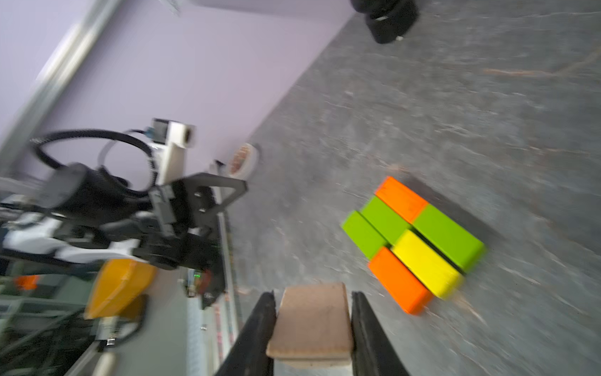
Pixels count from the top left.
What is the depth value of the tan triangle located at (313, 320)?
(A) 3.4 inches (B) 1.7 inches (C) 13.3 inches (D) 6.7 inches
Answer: (A) 3.4 inches
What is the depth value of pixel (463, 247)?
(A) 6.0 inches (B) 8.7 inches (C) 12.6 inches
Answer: (B) 8.7 inches
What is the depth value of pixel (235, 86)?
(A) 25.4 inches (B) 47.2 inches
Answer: (A) 25.4 inches
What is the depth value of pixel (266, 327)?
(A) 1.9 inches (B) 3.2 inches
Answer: (B) 3.2 inches
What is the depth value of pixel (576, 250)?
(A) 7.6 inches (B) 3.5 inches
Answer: (A) 7.6 inches
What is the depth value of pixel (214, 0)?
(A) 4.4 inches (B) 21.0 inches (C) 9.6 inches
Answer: (B) 21.0 inches
